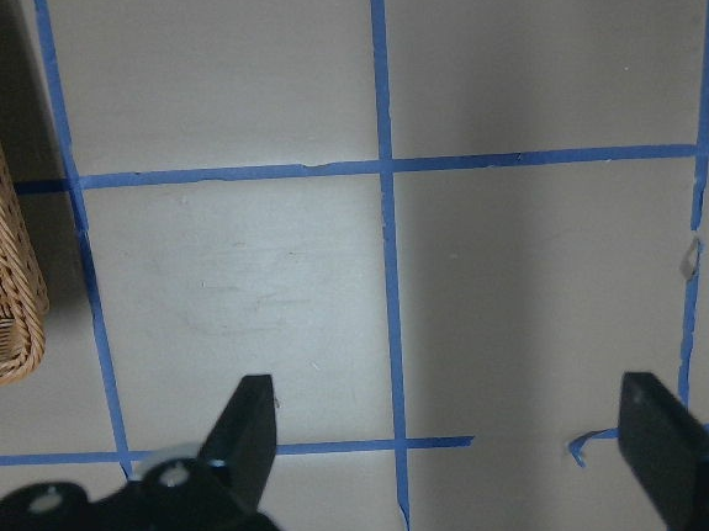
How far across, left or right, is the basket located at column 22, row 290 from the jaws? -> left: 280 millimeters
